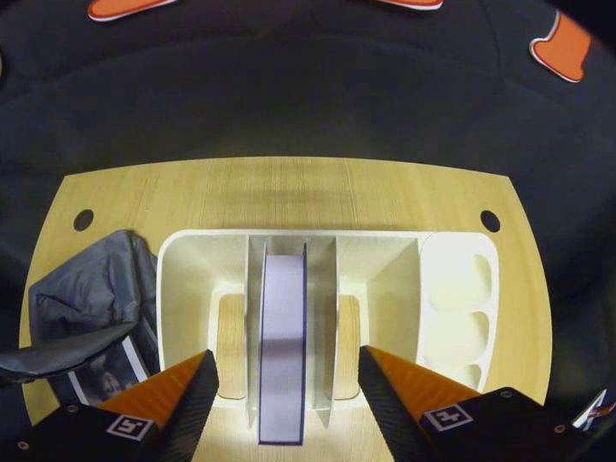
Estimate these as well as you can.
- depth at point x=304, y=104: 0.35m
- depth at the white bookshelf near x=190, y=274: 0.30m
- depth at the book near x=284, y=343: 0.16m
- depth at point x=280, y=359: 0.15m
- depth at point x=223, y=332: 0.35m
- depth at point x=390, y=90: 0.31m
